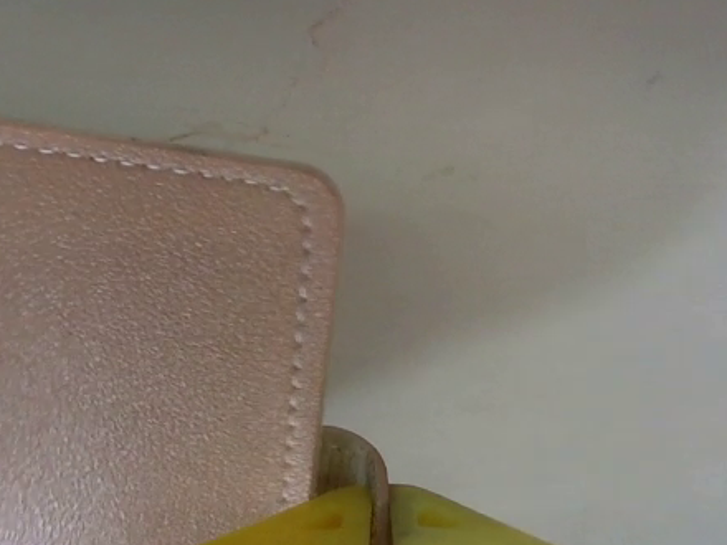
[request] Compared with point <641, 182>, is point <81, 121> farther from the camera?
[reply] nope
[request] Compared with point <344, 162>, is point <666, 332> farther from the camera?
[reply] yep
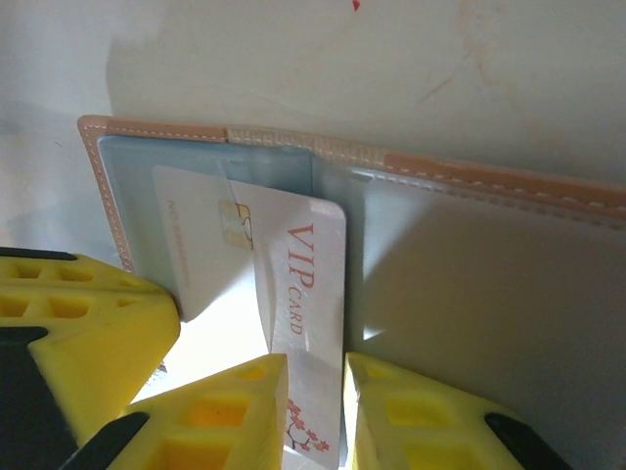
[request] Compared with point <247, 329>, is point <353, 148> farther from the camera?
[reply] nope
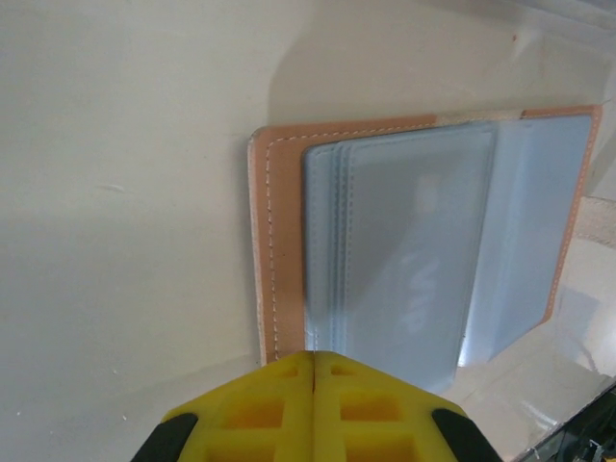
[request] Compared with point <44, 282>, is point <397, 23> farther from the camera?
[reply] yep
